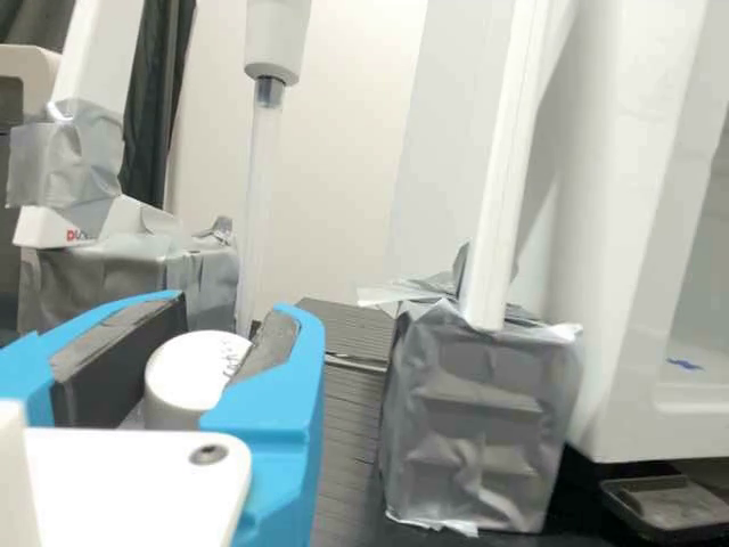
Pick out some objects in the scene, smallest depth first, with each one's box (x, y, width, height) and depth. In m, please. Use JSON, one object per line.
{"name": "gray taped block", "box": [378, 299, 204, 233], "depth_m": 0.265}
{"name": "black plastic tray", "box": [600, 475, 129, 70], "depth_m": 0.277}
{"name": "clear plastic tube", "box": [236, 77, 48, 260], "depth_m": 0.284}
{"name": "gray taped block", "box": [7, 99, 117, 110], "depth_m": 0.297}
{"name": "white machine", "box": [0, 46, 60, 284], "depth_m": 0.299}
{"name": "white machine", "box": [390, 0, 339, 463], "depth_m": 0.305}
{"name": "gray taped block", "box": [18, 231, 220, 102], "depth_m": 0.309}
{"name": "black curtain", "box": [0, 0, 196, 207], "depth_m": 1.080}

